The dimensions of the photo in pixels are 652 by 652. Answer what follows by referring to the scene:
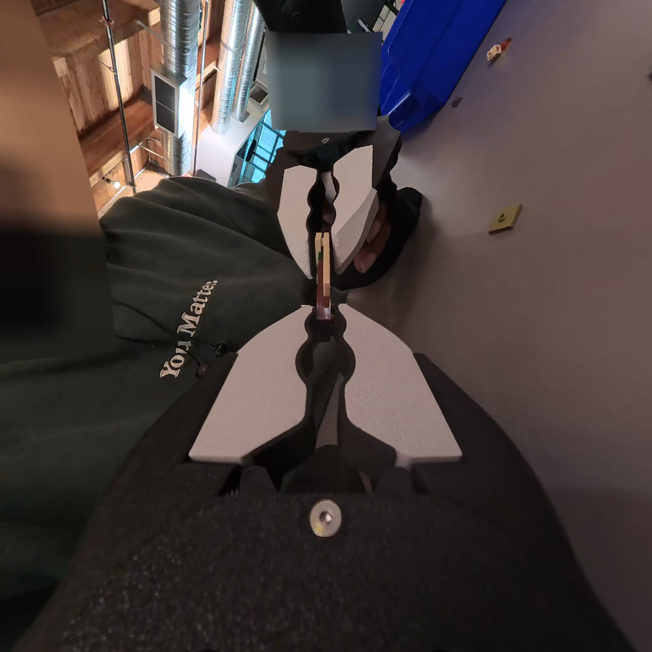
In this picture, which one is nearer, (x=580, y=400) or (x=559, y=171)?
(x=580, y=400)

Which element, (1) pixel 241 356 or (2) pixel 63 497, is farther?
(2) pixel 63 497

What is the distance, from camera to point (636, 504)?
8.0 centimetres

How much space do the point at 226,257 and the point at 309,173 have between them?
0.672 feet

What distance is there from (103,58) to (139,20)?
0.58 metres

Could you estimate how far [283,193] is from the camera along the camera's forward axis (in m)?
0.19

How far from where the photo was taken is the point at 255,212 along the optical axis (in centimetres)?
42.6

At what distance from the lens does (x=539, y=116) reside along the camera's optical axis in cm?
19.3

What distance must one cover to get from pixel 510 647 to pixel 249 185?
51.9cm

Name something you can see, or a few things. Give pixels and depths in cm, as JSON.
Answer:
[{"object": "counter", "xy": [529, 317], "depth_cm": 13.5}]

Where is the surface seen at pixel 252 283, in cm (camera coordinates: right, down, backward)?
(-9.1, -5.3, -34.0)

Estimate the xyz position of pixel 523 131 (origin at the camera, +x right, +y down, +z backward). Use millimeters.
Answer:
(146, -144, -202)

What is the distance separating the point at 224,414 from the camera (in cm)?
7.3

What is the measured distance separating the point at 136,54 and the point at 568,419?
565.5 centimetres

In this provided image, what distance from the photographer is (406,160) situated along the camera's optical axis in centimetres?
42.1

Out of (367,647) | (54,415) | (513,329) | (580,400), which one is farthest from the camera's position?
(54,415)

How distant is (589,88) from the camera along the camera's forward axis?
165 millimetres

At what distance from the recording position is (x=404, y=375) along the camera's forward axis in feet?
0.28
